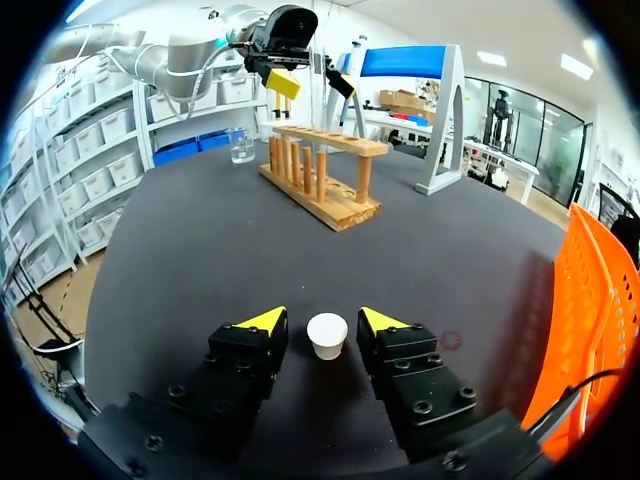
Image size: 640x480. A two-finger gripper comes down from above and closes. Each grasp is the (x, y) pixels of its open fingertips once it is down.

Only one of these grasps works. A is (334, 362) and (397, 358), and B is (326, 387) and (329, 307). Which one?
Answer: B

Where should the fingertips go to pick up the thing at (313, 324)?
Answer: [[293, 343], [362, 343]]

